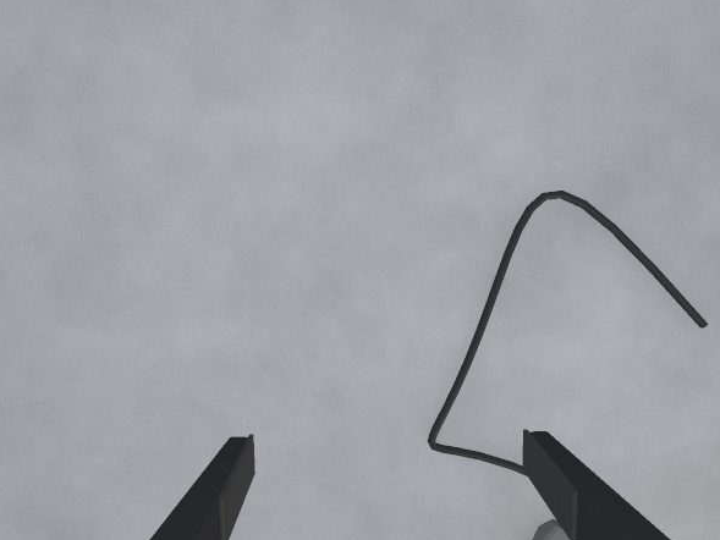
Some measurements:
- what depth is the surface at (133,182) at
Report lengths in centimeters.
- 19.1 cm
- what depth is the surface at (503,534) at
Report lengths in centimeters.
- 21.9 cm
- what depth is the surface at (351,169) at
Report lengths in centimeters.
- 19.6 cm
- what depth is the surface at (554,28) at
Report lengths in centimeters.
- 19.3 cm
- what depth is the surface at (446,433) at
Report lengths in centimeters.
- 21.2 cm
